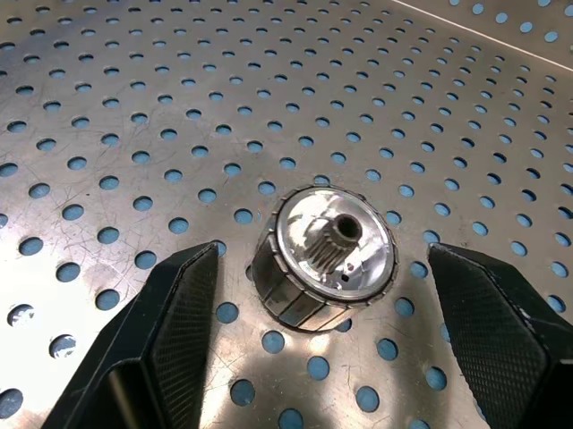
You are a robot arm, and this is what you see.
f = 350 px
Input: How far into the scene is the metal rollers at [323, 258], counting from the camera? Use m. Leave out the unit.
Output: 0.083
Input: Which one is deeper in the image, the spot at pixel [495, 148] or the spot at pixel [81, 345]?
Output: spot at pixel [495, 148]
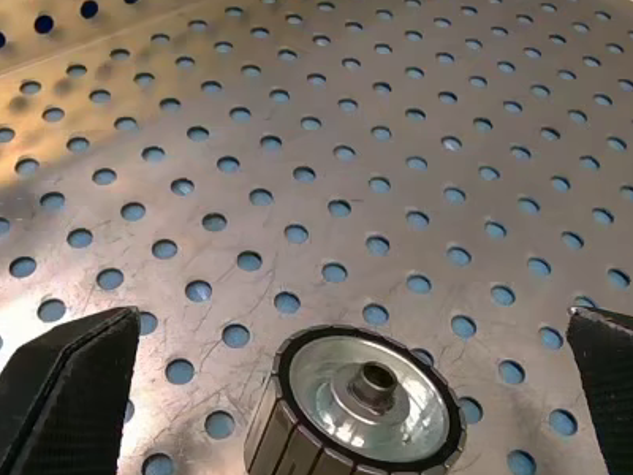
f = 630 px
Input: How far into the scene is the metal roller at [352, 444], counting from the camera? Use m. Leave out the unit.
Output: 0.099
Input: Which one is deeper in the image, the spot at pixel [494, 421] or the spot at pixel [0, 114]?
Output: spot at pixel [0, 114]
